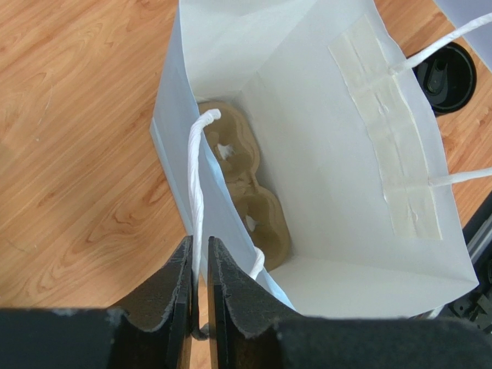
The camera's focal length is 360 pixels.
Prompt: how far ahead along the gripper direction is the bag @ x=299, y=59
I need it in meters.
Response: Approximately 0.203 m.

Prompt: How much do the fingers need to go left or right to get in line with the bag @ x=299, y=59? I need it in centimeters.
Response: Best guess: 8.0 cm to the right.

